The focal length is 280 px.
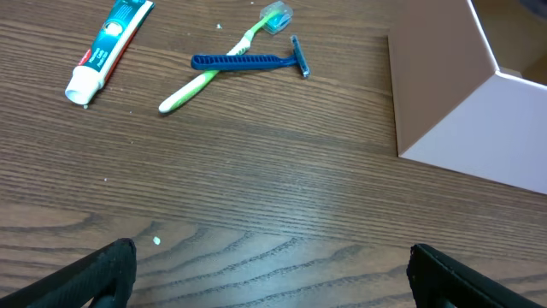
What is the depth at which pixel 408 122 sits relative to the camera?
0.249m

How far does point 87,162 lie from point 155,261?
0.283 ft

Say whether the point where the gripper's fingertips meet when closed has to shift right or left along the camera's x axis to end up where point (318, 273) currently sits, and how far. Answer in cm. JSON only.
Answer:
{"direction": "right", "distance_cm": 3.0}

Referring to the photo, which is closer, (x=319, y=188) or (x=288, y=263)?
(x=288, y=263)

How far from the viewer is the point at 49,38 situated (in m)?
0.240

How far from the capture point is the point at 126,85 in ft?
0.758

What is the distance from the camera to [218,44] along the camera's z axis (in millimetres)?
278

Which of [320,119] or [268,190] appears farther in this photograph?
[320,119]

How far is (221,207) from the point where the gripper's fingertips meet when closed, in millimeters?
106

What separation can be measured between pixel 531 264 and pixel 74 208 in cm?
33.9

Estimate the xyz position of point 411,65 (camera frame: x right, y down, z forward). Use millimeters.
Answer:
(131, -86, 266)

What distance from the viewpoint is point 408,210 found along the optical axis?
0.729 feet

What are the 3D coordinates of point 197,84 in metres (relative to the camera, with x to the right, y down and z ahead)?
(-0.066, -0.060, 0.235)

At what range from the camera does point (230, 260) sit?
0.584 feet

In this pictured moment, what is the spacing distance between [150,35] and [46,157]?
146mm

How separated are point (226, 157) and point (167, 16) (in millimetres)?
177

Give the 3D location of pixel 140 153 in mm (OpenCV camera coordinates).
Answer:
(-99, -1, 203)

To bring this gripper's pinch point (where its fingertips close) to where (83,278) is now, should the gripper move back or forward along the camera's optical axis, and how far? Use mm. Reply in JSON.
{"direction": "back", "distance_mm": 25}

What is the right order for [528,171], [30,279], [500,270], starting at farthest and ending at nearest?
[528,171], [500,270], [30,279]

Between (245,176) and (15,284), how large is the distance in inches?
5.68

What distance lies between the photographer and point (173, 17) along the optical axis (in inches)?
11.26

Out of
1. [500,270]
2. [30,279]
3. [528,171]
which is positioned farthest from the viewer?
[528,171]

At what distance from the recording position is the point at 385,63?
0.315 m

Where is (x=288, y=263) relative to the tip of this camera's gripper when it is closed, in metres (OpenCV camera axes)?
(0.010, 0.039, 0.089)

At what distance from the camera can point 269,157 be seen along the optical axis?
0.730ft

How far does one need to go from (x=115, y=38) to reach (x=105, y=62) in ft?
0.100

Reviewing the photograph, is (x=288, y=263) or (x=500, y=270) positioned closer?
(x=288, y=263)
